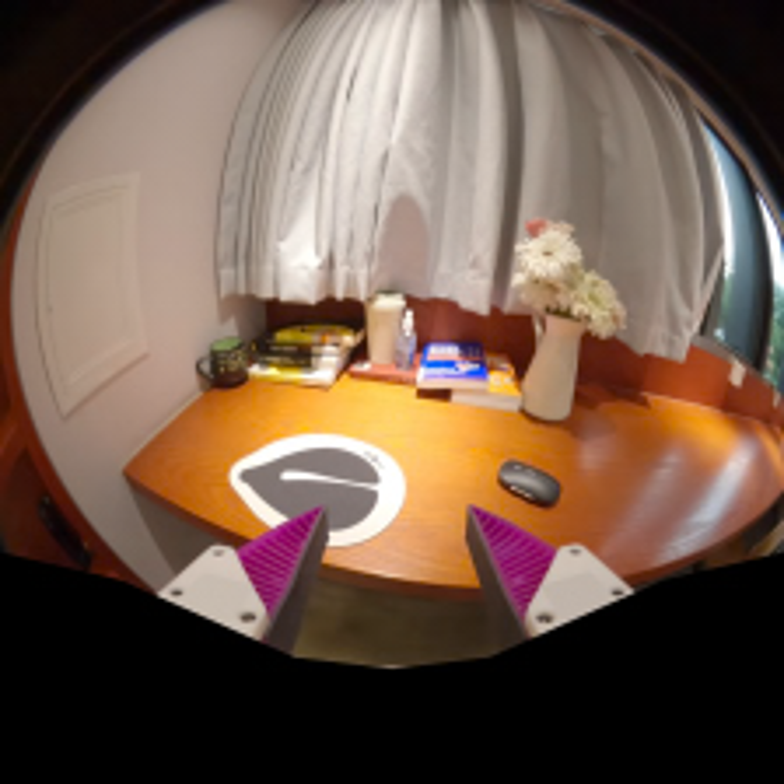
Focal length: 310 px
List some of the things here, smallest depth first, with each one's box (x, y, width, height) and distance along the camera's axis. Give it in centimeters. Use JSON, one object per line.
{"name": "black computer mouse", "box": [497, 458, 63, 50], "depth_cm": 39.6}
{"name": "white flower", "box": [511, 220, 115, 120], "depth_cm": 41.5}
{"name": "black and white mousepad", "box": [231, 434, 175, 112], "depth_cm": 42.1}
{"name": "white vase", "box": [522, 315, 62, 105], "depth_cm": 56.1}
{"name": "black mug", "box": [196, 336, 52, 52], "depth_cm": 60.4}
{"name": "clear plastic bottle", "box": [396, 308, 20, 63], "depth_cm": 65.4}
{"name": "beige container", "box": [364, 294, 42, 70], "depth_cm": 65.4}
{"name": "blue book", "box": [416, 343, 74, 45], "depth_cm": 66.3}

